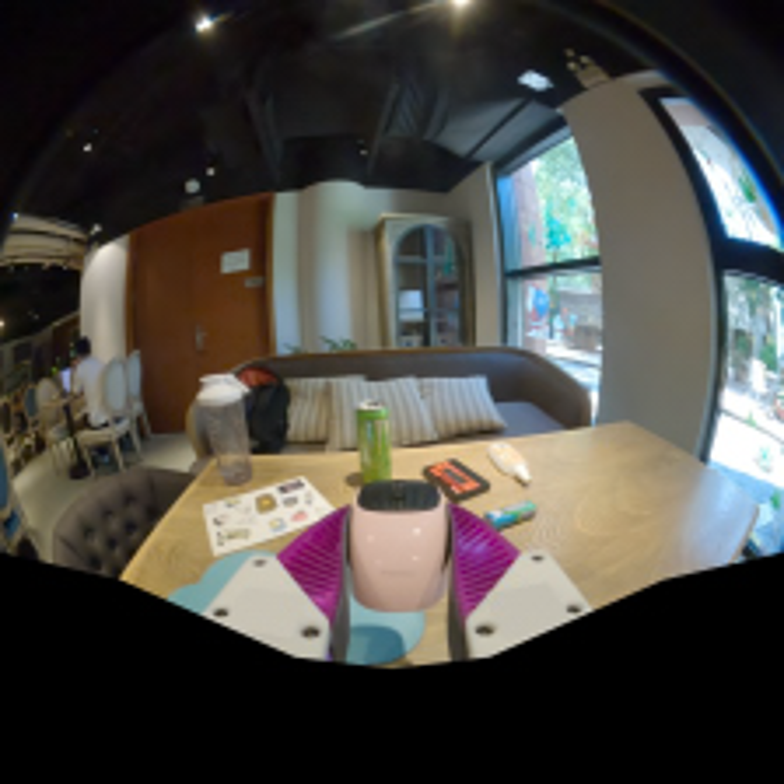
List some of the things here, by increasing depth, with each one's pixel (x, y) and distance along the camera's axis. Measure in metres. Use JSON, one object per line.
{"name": "light blue mat", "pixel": [376, 638], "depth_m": 0.232}
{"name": "teal tube", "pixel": [519, 512], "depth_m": 0.404}
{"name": "sticker sheet", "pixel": [292, 505], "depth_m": 0.478}
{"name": "green beverage can", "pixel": [372, 418], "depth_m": 0.508}
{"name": "black and orange cassette", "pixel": [453, 477], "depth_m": 0.528}
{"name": "white glue bottle", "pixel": [502, 456], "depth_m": 0.584}
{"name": "striped pillow", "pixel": [411, 421], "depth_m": 1.277}
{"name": "striped pillow", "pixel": [456, 407], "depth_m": 1.341}
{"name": "black backpack", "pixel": [264, 404], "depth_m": 1.346}
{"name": "striped pillow", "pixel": [309, 397], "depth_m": 1.435}
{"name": "brown leather sofa", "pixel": [533, 393], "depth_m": 1.482}

